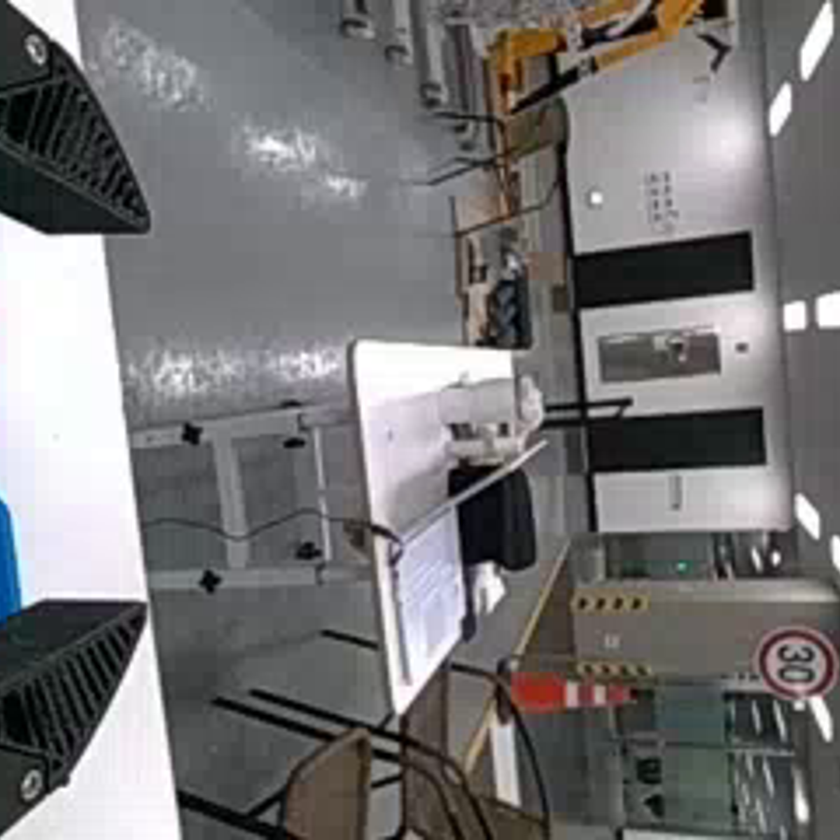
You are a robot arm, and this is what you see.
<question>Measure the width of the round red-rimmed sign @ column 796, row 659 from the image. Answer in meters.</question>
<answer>0.466 m</answer>
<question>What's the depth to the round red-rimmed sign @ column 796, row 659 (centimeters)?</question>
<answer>447.9 cm</answer>
